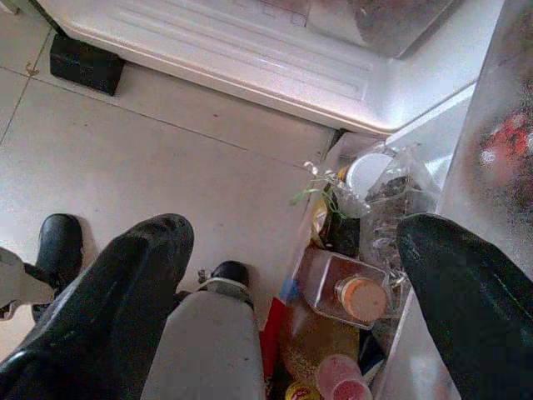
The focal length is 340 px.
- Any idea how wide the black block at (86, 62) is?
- Looks like 2.8in.
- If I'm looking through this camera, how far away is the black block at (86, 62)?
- 23.1in.
